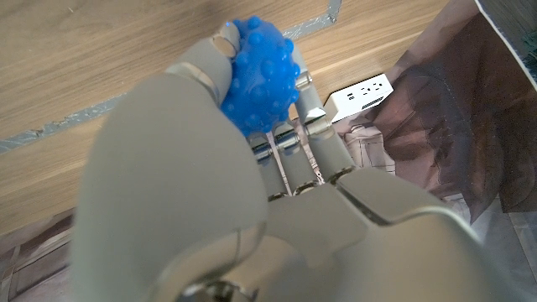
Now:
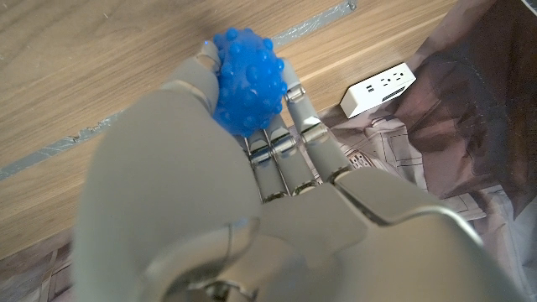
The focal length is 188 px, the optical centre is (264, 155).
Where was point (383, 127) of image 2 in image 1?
[361, 133]
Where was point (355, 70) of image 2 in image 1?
[337, 78]
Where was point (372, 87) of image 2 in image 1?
[352, 95]
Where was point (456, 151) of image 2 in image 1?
[426, 160]
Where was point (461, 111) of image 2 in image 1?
[432, 123]
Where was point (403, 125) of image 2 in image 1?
[379, 133]
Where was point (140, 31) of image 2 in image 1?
[110, 28]
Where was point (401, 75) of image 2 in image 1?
[380, 85]
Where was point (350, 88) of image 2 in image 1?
[332, 95]
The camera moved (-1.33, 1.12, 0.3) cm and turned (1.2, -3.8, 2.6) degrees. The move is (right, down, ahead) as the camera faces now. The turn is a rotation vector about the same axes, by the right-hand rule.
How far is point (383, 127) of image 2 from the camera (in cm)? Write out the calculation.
In image 1: (361, 133)
Lens distortion: small
Without the rotation = (361, 133) rotated by (-1.2, 3.8, -2.6) degrees = (376, 131)
Parallax in x = 376 - 383 = -7 px, too small to triangulate
Estimated depth ≈ 46.3 cm
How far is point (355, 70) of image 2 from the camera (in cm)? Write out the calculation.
In image 1: (337, 78)
Lens distortion: small, but non-square pixels can throw off triangulation
Estimated depth ≈ 37.5 cm
